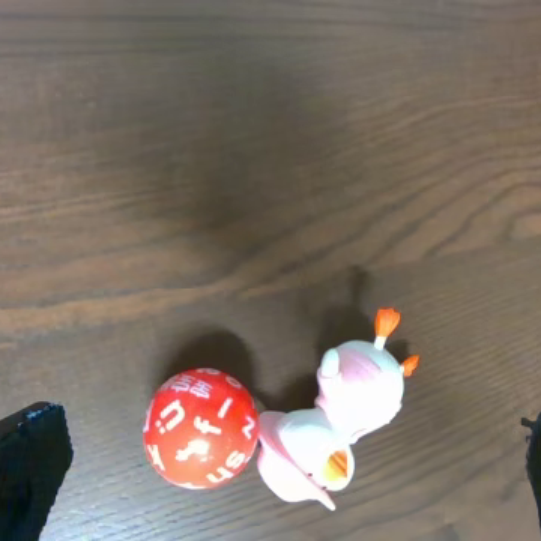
[request] If a robot mixed up left and right and fetched what it thought was the left one of the pink toy @ x=307, y=436 and the red ball @ x=200, y=430 in this image, which would it bring, the pink toy @ x=307, y=436 or the red ball @ x=200, y=430?
[reply] The pink toy
[request] If I drag the pink toy @ x=307, y=436 straight away from the red ball @ x=200, y=430, which way does it move in the image, left or right?
[reply] Right
